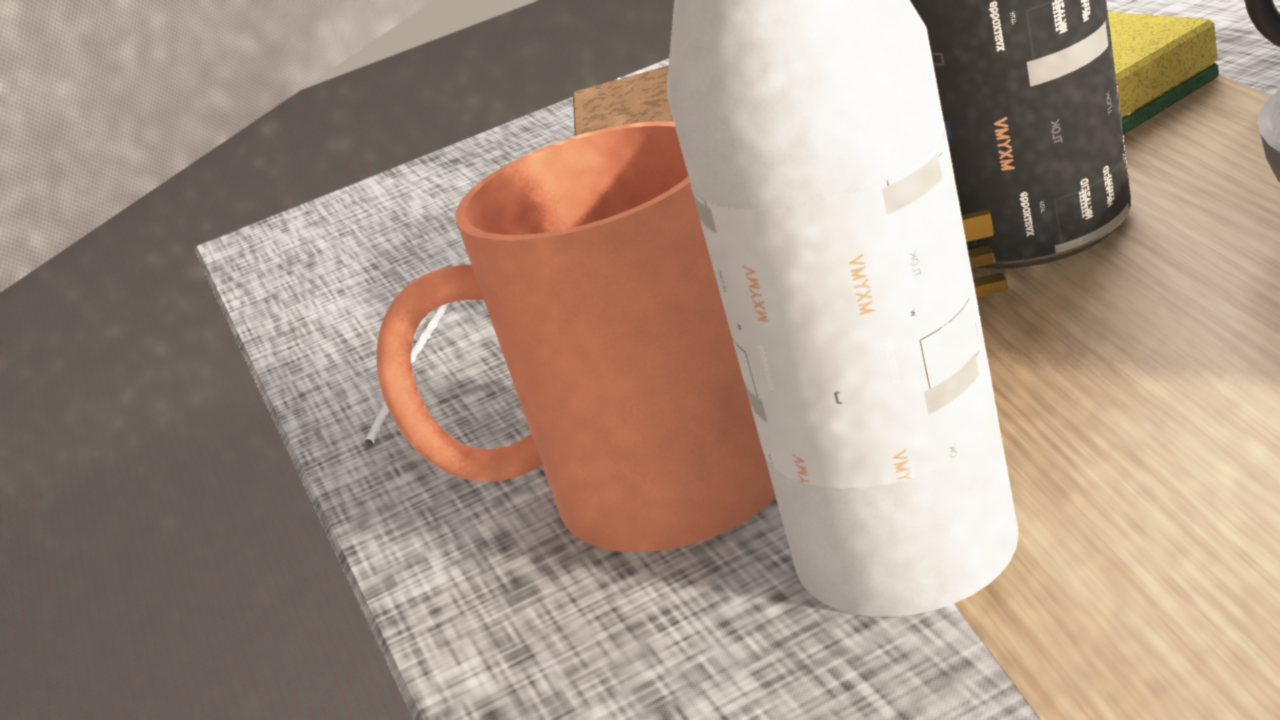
Q: What's the camera depth reading for the spot at pixel column 830, row 393, in millimeters? Leave out the unit.
A: 344
Q: What's the camera depth reading for the mug seen at column 597, row 343, in millimeters? Leave out the unit.
A: 395
Q: What's the camera depth reading for the spot at pixel column 941, row 423, in millimeters? Leave out the unit.
A: 350
Q: What's the camera depth reading for the spot at pixel column 718, row 112, in millimeters? Leave out the unit.
A: 317
Q: What's the camera depth reading for the spot at pixel column 1047, row 0, in millimeters? Leave out the unit.
A: 470
Q: What's the camera depth reading for the spot at pixel column 989, row 383, in millimeters? Leave out the unit.
A: 365
